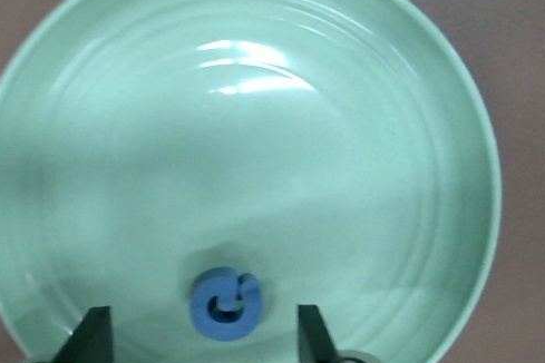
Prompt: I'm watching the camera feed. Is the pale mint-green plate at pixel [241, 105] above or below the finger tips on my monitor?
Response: above

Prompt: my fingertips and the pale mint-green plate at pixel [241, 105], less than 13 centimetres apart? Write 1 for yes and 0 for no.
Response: 1

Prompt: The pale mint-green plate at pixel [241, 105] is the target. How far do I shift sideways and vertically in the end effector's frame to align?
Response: right 1.5 centimetres; up 8.2 centimetres

